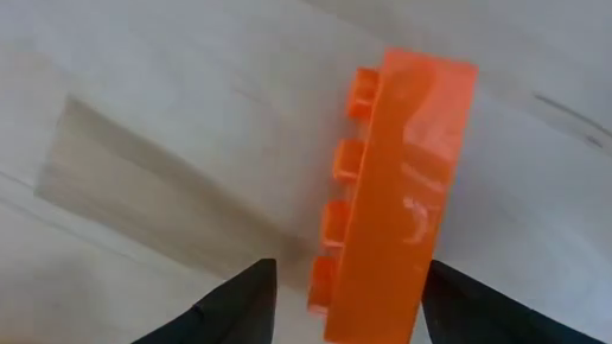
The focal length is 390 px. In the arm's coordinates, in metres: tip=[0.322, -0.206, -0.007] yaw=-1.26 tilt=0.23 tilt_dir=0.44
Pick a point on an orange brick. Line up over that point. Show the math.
Orange brick: pixel (395, 203)
Going straight down, the gripper lands at: (356, 279)
Gap right in the picture ≈ 0.008 m
Gap up in the picture ≈ 0.024 m
Picture right, in the arm's axes = (cos(yaw), sin(yaw)) = (cos(-1.26), sin(-1.26)) = (0.306, -0.952)
Picture up, in the arm's axes = (-sin(yaw), cos(yaw)) = (0.952, 0.306)
Move = gap right × picture right + gap up × picture up = 0.008 × (0.306, -0.952) + 0.024 × (0.952, 0.306) = (0.025, 0.000) m
Goal = tip + move = (0.322, -0.206) + (0.025, 0.000) = (0.347, -0.206) m
Length of the move = √(0.025² + 0.000²) = 0.025 m
Lined up to begin with (within 0.02 m)? 0.025 ≥ 0.02, so no
